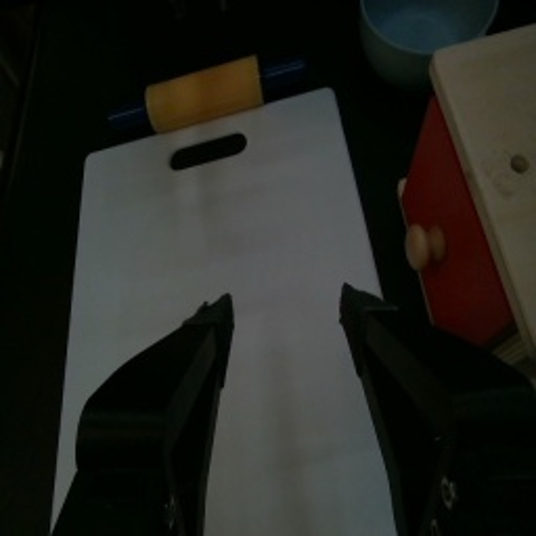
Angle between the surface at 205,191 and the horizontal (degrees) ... 0
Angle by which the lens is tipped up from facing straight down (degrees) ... 26
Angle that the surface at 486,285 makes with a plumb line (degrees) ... 0
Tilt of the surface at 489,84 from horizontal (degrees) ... 2
